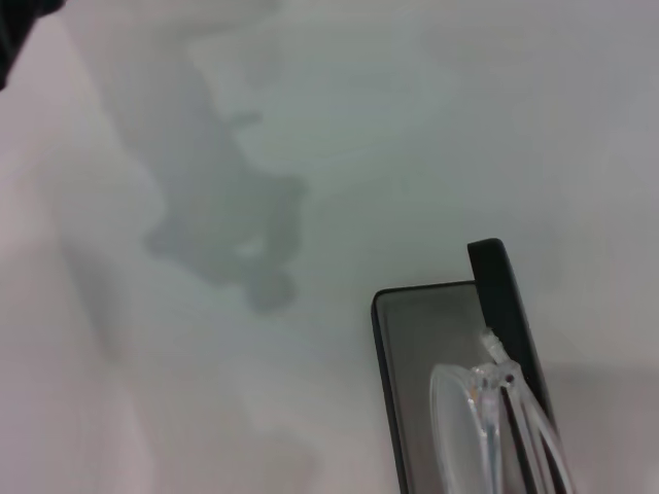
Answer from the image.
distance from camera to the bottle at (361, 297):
Not in view
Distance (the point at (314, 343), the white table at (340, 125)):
150mm
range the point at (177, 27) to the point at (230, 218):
154mm
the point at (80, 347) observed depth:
338mm
